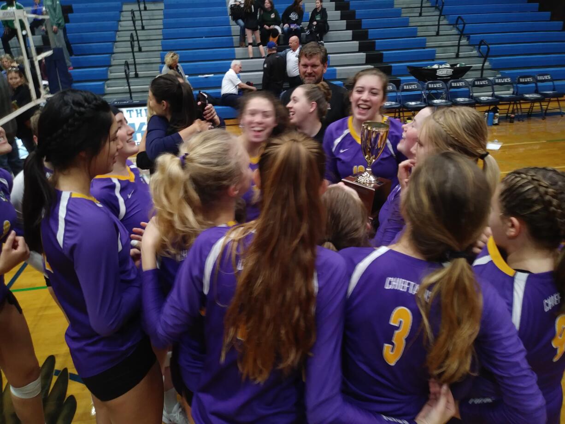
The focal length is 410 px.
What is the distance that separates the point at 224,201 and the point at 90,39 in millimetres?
11467

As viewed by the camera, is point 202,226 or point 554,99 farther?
point 554,99

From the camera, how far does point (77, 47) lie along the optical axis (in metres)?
10.4

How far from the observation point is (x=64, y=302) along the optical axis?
1329mm

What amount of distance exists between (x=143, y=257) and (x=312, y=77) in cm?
255

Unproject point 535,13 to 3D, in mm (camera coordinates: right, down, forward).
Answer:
(7658, -6014, 12281)

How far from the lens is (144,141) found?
8.18 ft

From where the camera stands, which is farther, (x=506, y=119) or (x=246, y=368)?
(x=506, y=119)

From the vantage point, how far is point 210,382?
1.15 metres

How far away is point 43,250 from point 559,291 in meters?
1.63

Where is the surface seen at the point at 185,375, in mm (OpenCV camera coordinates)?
(-305, 515, 1275)

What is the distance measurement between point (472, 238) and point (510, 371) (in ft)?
1.20

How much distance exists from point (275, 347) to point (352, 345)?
0.24 metres

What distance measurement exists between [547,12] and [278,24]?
27.5ft

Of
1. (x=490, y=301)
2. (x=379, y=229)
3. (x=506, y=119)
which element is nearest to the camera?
(x=490, y=301)

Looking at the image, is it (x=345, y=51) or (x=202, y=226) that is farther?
(x=345, y=51)

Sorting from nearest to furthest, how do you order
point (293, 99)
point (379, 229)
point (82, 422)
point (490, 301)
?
point (490, 301)
point (379, 229)
point (82, 422)
point (293, 99)

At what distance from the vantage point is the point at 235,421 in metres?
1.12

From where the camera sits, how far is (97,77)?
985 cm

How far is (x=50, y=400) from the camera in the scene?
2.27m

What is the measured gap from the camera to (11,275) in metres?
3.74

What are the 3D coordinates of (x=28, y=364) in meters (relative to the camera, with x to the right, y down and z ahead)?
(-1.11, 0.67, 1.78)

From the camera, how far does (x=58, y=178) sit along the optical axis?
50.3 inches
